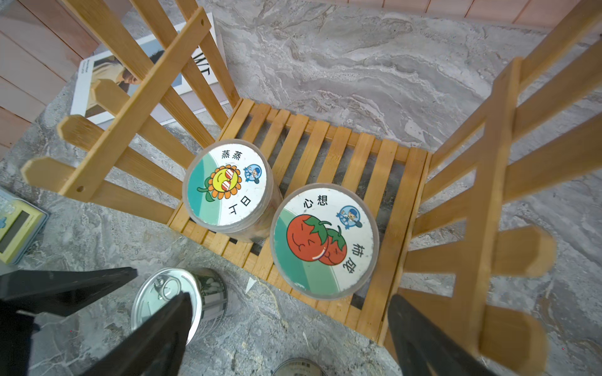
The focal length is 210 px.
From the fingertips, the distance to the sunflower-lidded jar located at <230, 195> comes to 112 mm.
